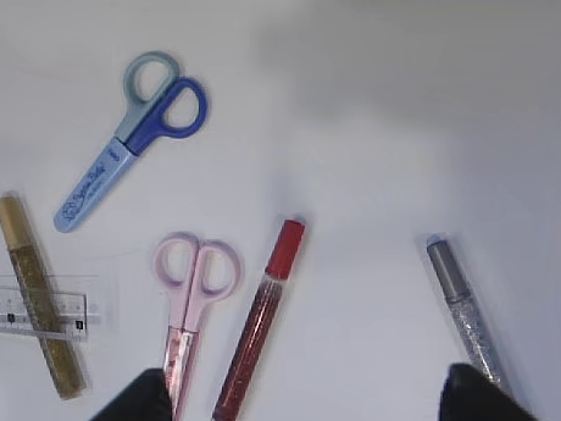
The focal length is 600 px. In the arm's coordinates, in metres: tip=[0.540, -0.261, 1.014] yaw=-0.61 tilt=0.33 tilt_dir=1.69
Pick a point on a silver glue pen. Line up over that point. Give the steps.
Silver glue pen: pixel (457, 293)
Spot straight below the gripper: (382, 234)
Error right in the picture ~ 0.042 m
Error up in the picture ~ -0.028 m
Picture right, in the arm's axes = (cos(yaw), sin(yaw)) = (cos(-0.61), sin(-0.61)) = (0.820, -0.573)
Picture up, in the arm's axes = (-sin(yaw), cos(yaw)) = (0.573, 0.820)
Move = error right * picture right + error up * picture up = 0.042 * (0.820, -0.573) + (-0.028) * (0.573, 0.820) = (0.018, -0.047) m
Target = tip + move = (0.540, -0.261) + (0.018, -0.047) = (0.558, -0.308) m
Length of the move = sqrt(0.018**2 + (-0.047)**2) = 0.050 m
Lined up already (within 0.02 m)? 0.050 >= 0.02, so no
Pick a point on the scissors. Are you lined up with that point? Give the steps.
Scissors: pixel (143, 122)
Spot straight below the gripper: (382, 234)
Error right in the picture ~ -0.139 m
Error up in the picture ~ 0.061 m
Picture right, in the arm's axes = (cos(yaw), sin(yaw)) = (cos(-0.61), sin(-0.61)) = (0.820, -0.573)
Picture up, in the arm's axes = (-sin(yaw), cos(yaw)) = (0.573, 0.820)
Move = error right * picture right + error up * picture up = -0.139 * (0.820, -0.573) + 0.061 * (0.573, 0.820) = (-0.079, 0.130) m
Target = tip + move = (0.540, -0.261) + (-0.079, 0.130) = (0.461, -0.131) m
Length of the move = sqrt((-0.079)**2 + 0.130**2) = 0.152 m
Lined up (within 0.02 m)? 0.152 >= 0.02, so no
